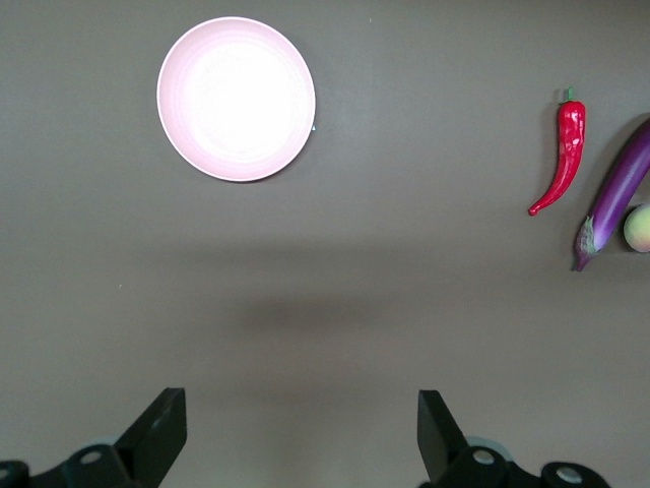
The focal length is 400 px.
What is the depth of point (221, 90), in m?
0.505
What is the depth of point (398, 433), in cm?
62.7
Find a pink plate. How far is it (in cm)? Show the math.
Position in the image: (235, 99)
Edge pixels: (156, 99), (315, 99)
Span in the image = 315 − 156 = 159 px
Actual span ≈ 19.9 cm
Depth = focal length × actual span ÷ span in the image = 400 × 19.9 ÷ 159 = 50.1 cm
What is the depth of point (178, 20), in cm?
49.2
